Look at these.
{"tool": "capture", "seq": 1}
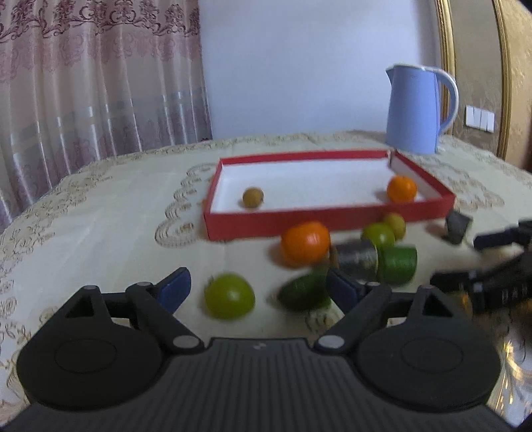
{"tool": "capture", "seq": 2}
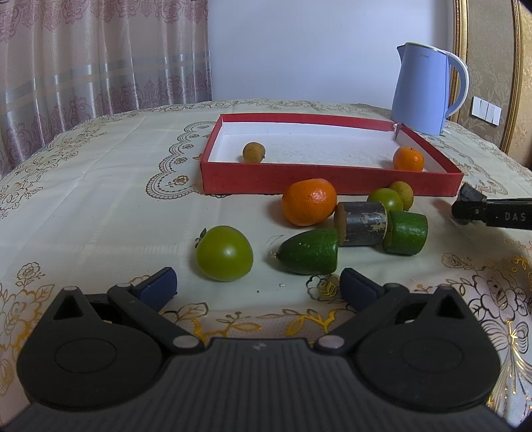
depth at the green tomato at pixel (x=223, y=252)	14 centimetres
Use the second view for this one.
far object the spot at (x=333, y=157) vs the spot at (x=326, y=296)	The spot at (x=333, y=157)
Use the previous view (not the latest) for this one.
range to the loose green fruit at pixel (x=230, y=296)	16 centimetres
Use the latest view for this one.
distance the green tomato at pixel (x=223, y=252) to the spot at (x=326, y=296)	7 centimetres
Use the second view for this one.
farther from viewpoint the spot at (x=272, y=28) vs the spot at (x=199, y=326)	The spot at (x=272, y=28)
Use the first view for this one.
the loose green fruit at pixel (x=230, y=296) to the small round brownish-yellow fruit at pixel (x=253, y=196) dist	16 centimetres
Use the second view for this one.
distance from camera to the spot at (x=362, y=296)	11 centimetres
